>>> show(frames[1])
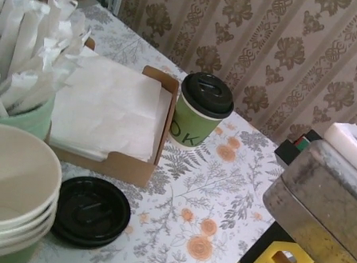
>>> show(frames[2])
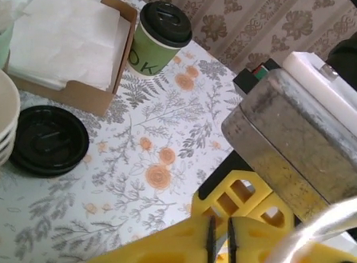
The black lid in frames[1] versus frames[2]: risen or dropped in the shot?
Dropped
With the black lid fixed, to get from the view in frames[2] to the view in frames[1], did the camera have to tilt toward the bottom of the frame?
No
